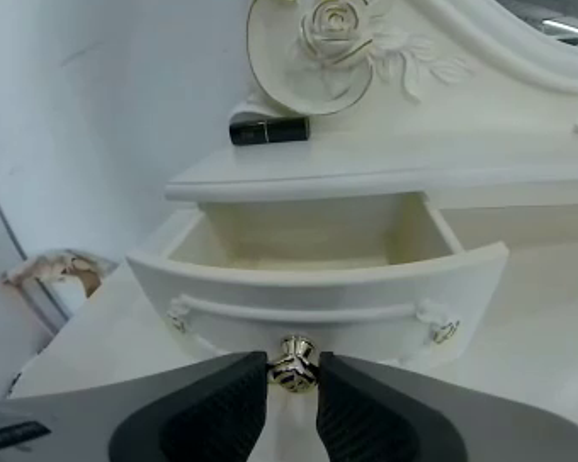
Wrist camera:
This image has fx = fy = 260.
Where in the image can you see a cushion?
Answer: Not in view
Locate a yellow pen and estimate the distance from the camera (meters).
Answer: Yellow pen not visible
